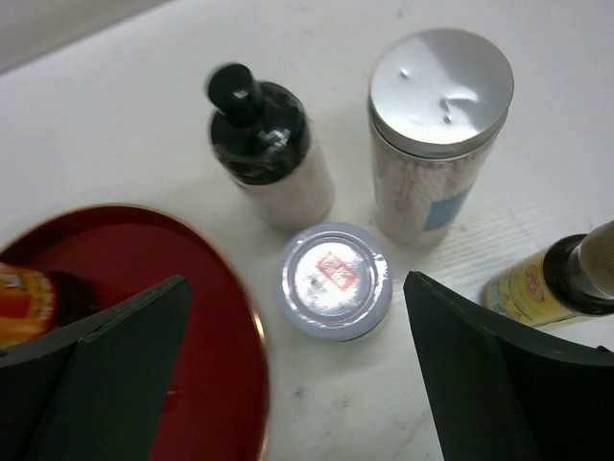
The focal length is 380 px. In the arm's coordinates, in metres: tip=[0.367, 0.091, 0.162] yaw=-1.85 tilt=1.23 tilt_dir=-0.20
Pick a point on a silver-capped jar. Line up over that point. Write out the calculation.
Silver-capped jar: at (442, 85)
Where the gripper would land: (319, 302)
Gap right in the picture ≈ 0.065 m
Gap up in the picture ≈ 0.076 m
Picture right, in the arm's axes = (cos(yaw), sin(yaw)) = (cos(-1.85), sin(-1.85)) = (-0.276, -0.961)
Picture up, in the arm's axes = (-sin(yaw), cos(yaw)) = (0.961, -0.276)
Move = gap right × picture right + gap up × picture up = 0.065 × (-0.276, -0.961) + 0.076 × (0.961, -0.276) = (0.055, -0.083) m
Target = tip + move = (0.367, 0.091) + (0.055, -0.083) = (0.422, 0.008) m
Length of the move = √(0.055² + (-0.083)²) = 0.100 m
Already lined up (within 0.02 m)? 0.100 ≥ 0.02, so no
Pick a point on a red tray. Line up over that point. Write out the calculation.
Red tray: at (125, 249)
Where the gripper would land: (319, 302)
Gap right in the picture ≈ -0.189 m
Gap up in the picture ≈ 0.070 m
Picture right, in the arm's axes = (cos(yaw), sin(yaw)) = (cos(-1.85), sin(-1.85)) = (-0.276, -0.961)
Picture up, in the arm's axes = (-sin(yaw), cos(yaw)) = (0.961, -0.276)
Move = gap right × picture right + gap up × picture up = -0.189 × (-0.276, -0.961) + 0.070 × (0.961, -0.276) = (0.119, 0.162) m
Target = tip + move = (0.367, 0.091) + (0.119, 0.162) = (0.486, 0.253) m
Length of the move = √(0.119² + 0.162²) = 0.201 m
Already lined up (within 0.02 m)? 0.201 ≥ 0.02, so no
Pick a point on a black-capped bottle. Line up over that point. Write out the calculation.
Black-capped bottle: at (263, 141)
Where the gripper would land: (319, 302)
Gap right in the picture ≈ -0.025 m
Gap up in the picture ≈ 0.086 m
Picture right, in the arm's axes = (cos(yaw), sin(yaw)) = (cos(-1.85), sin(-1.85)) = (-0.276, -0.961)
Picture up, in the arm's axes = (-sin(yaw), cos(yaw)) = (0.961, -0.276)
Move = gap right × picture right + gap up × picture up = -0.025 × (-0.276, -0.961) + 0.086 × (0.961, -0.276) = (0.090, 0.000) m
Target = tip + move = (0.367, 0.091) + (0.090, 0.000) = (0.457, 0.091) m
Length of the move = √(0.090² + 0.000²) = 0.090 m
Already lined up (within 0.02 m)? 0.090 ≥ 0.02, so no
